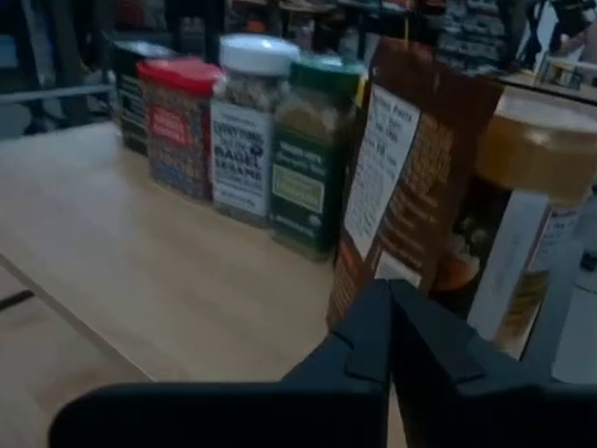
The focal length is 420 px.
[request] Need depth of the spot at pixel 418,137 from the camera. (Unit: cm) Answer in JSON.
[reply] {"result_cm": 13.7}
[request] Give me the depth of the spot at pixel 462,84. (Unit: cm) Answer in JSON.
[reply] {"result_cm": 11.8}
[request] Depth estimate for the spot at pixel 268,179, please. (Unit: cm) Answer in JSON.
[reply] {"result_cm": 25.0}
